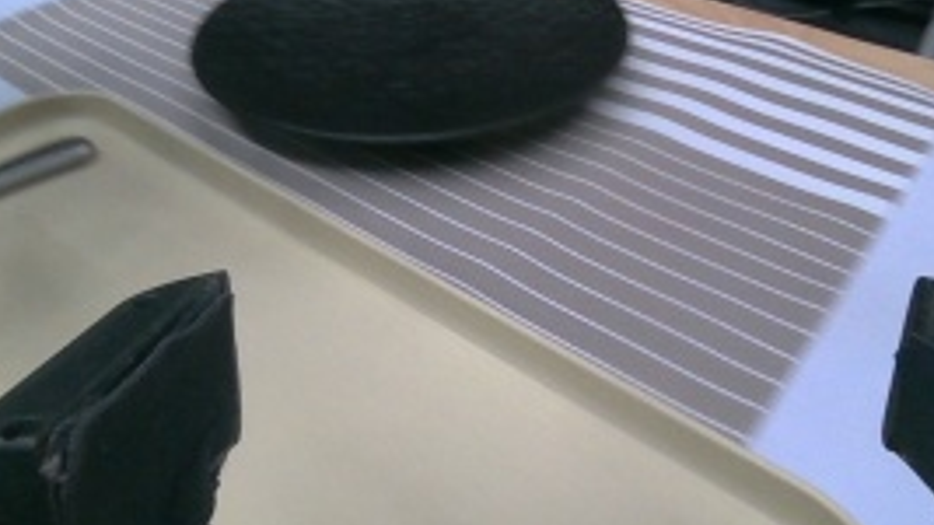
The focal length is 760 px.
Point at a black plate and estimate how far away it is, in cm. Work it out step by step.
Location: (418, 43)
Opposite edges: (194, 43), (624, 43)
Apparent size = 624 - 194 = 430 px
Actual size ≈ 20.1 cm
Depth = focal length × actual size / apparent size = 760 × 20.1 / 430 = 35.5 cm
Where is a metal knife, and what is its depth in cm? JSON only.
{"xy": [61, 155], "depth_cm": 31.3}
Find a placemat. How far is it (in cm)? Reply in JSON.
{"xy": [662, 229], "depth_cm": 28.7}
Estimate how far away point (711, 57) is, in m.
0.384
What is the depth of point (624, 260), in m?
0.275
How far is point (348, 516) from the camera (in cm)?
20.0
